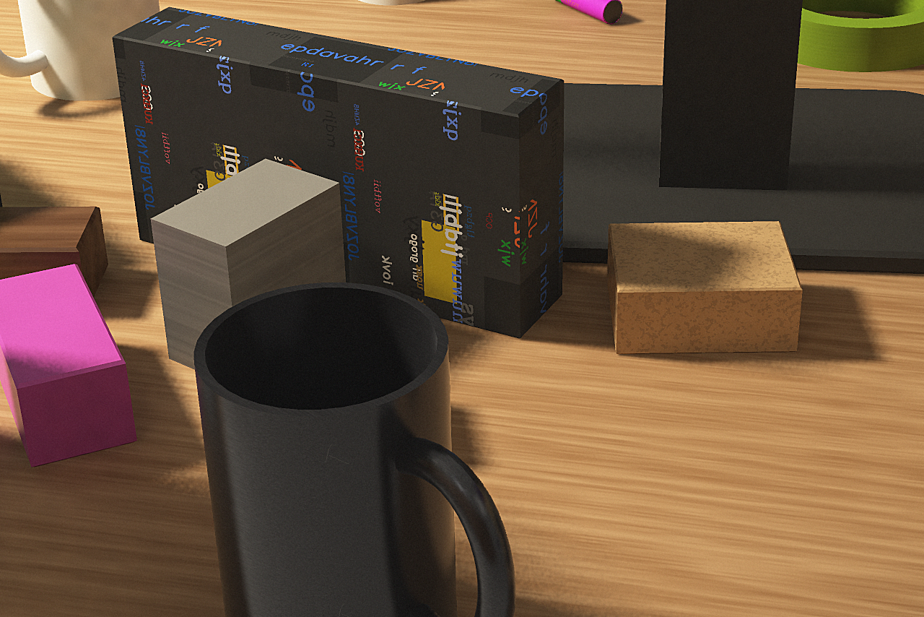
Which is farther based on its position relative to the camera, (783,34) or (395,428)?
(783,34)

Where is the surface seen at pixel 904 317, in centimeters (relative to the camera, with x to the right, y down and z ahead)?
(17.2, 0.4, 64.9)

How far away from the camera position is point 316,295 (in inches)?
18.81

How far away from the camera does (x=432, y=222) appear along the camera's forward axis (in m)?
0.635

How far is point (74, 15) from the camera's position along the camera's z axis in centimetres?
82.8

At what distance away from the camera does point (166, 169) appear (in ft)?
2.265

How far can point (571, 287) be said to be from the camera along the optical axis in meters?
0.675

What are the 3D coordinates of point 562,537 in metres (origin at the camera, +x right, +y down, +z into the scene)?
(0.032, 0.073, 0.536)

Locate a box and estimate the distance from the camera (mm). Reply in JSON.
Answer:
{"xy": [702, 288], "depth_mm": 616}

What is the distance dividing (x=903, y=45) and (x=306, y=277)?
384mm

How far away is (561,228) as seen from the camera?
0.652m

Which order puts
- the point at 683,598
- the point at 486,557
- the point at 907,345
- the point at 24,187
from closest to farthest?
the point at 486,557, the point at 683,598, the point at 907,345, the point at 24,187

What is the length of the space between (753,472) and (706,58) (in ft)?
0.682

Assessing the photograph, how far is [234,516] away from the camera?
449 millimetres

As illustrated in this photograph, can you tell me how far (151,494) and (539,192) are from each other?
7.16 inches

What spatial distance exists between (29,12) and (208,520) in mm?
386

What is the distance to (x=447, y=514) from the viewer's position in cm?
46.6

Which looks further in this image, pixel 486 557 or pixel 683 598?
pixel 683 598
